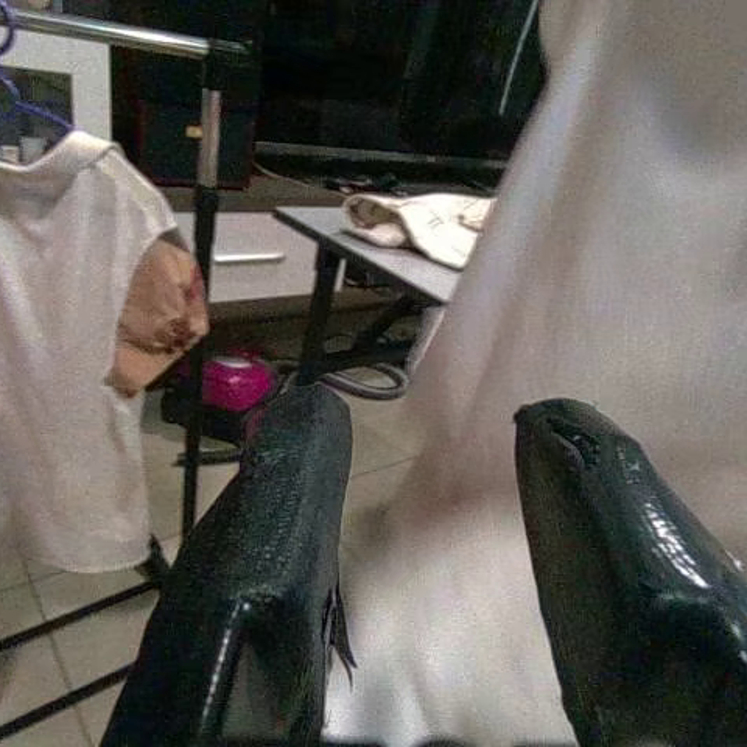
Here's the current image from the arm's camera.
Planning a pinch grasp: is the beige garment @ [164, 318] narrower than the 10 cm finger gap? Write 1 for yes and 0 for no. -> 1
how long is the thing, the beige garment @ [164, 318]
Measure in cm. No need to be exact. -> 15 cm
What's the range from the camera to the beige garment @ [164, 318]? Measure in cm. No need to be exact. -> 64 cm
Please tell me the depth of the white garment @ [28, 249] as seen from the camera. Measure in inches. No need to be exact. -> 25 in
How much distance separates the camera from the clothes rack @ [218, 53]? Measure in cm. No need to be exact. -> 69 cm
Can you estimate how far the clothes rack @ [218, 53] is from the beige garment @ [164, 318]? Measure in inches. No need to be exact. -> 12 in
